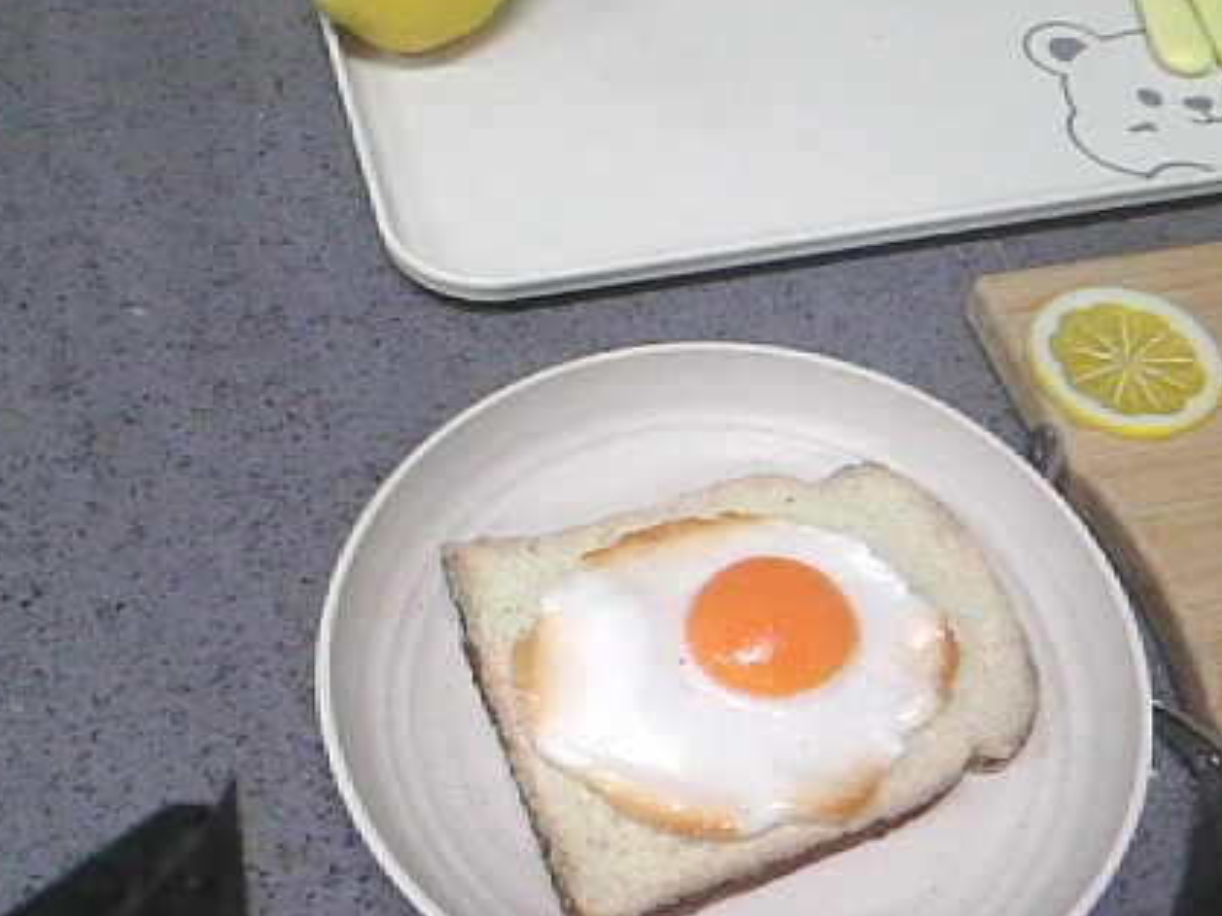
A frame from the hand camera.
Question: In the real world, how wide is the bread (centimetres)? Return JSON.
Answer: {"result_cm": 13.3}

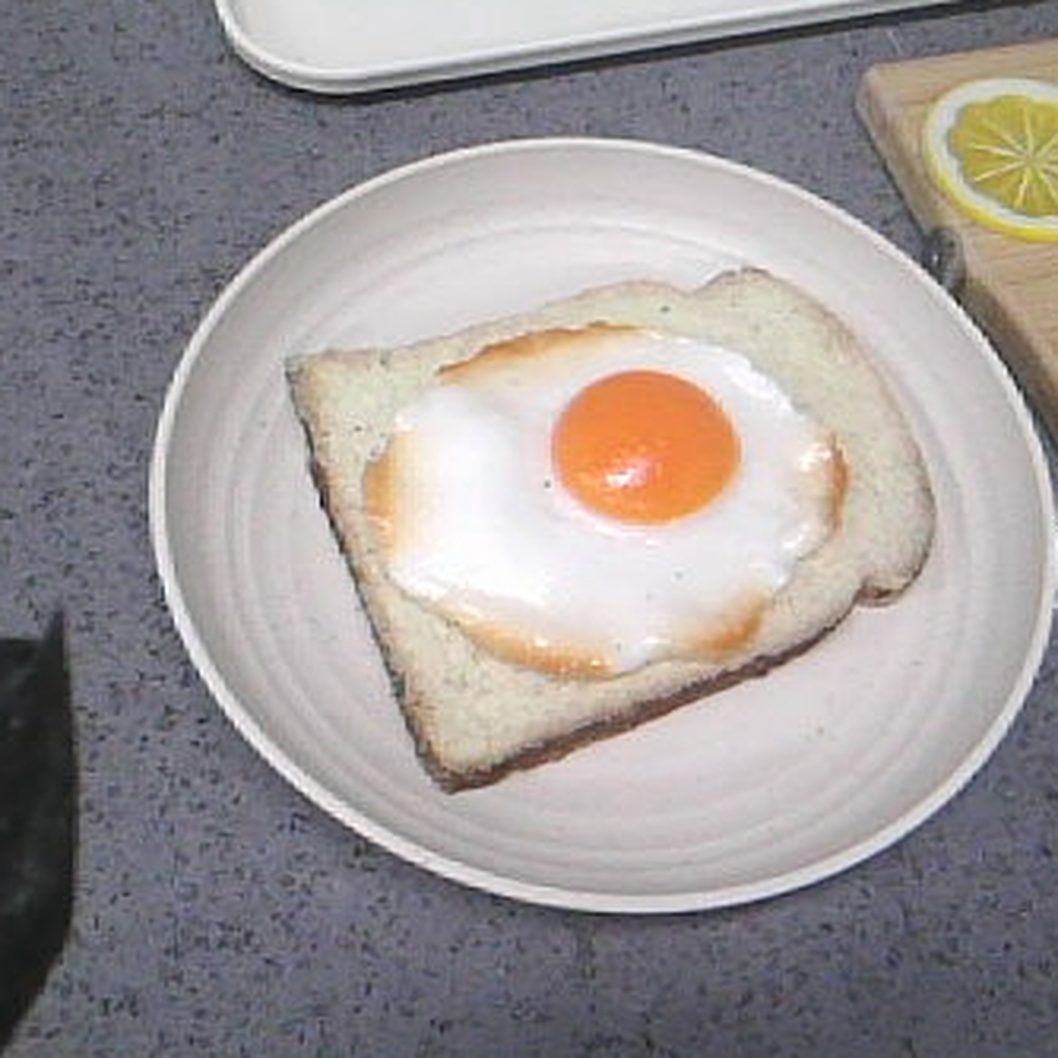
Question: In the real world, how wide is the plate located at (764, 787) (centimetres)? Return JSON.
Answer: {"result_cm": 19.4}

